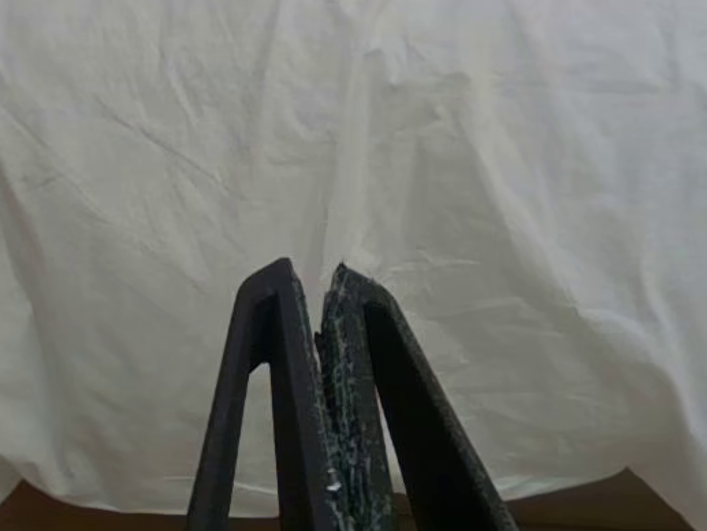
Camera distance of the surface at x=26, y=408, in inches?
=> ~28.1 in.
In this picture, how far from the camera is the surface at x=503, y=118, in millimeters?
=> ~665 mm.
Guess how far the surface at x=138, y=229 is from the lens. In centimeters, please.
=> ~66.7 cm.
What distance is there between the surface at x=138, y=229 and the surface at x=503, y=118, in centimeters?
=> ~28.1 cm.
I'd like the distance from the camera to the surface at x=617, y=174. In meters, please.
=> ~0.664 m.
